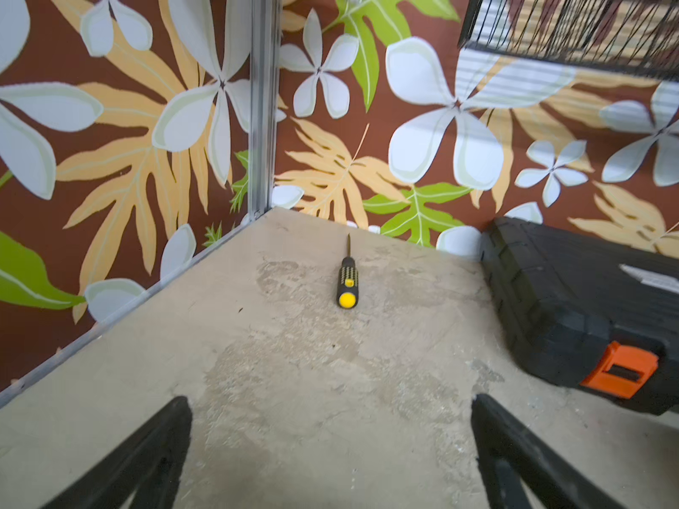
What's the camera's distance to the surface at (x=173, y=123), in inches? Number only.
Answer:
13
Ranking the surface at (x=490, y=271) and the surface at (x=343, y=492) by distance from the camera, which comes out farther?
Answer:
surface at (x=490, y=271)
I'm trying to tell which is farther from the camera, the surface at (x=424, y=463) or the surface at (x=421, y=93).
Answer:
surface at (x=421, y=93)
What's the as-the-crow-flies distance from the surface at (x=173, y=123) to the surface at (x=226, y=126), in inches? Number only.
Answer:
4
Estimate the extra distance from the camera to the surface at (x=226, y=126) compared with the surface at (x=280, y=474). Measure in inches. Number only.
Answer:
10
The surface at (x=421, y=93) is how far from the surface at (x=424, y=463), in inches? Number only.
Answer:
18
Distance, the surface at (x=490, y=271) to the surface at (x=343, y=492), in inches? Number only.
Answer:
13
